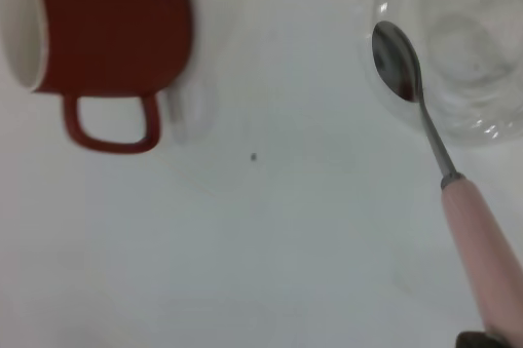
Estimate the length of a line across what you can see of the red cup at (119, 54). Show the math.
Actual size: about 10.4 cm
Endpoints: (6, 54), (189, 54)
Size in pixels = 189 - 6 = 183 px
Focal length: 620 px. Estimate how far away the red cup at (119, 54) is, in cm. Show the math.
Distance from the camera = focal length * actual size / size in pixels = 620 * 10.4 / 183 = 35.2 cm
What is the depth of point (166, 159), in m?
0.421
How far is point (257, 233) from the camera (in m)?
0.359
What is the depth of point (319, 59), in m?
0.291
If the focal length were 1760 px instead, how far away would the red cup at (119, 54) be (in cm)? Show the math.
Distance from the camera = focal length * actual size / size in pixels = 1760 * 10.4 / 183 = 100.0 cm
